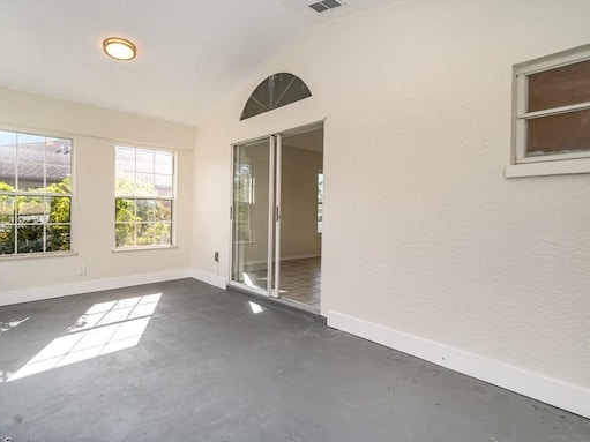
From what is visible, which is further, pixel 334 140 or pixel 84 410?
pixel 334 140

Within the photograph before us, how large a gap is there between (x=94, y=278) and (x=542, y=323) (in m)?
5.25

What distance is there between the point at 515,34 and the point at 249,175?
3.33 m

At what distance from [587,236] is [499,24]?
157 cm

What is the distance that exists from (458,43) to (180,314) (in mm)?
3841

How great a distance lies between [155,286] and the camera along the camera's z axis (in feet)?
16.0

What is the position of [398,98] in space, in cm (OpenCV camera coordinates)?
(93, -110, 268)

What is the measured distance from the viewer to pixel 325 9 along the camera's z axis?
2.96 metres

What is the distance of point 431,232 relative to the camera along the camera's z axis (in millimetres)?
2505

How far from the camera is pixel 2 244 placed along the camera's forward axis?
12.9ft

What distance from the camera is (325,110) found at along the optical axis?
10.8ft

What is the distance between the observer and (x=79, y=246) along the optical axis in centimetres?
444

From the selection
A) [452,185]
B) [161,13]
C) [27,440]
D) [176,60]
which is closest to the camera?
[27,440]

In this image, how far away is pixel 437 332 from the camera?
2479 mm

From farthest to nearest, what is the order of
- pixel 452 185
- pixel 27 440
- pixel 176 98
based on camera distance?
pixel 176 98 > pixel 452 185 > pixel 27 440

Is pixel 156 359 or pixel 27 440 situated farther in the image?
pixel 156 359

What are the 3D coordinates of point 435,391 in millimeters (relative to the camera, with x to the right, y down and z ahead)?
(972, 1171, 2100)

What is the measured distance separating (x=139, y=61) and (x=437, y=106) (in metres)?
3.31

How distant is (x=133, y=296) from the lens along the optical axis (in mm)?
4338

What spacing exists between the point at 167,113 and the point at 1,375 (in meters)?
3.83

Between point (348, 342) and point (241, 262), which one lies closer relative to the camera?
point (348, 342)

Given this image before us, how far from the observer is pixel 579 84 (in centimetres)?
189

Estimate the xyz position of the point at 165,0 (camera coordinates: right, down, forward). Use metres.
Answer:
(-1.16, -2.00, 2.75)
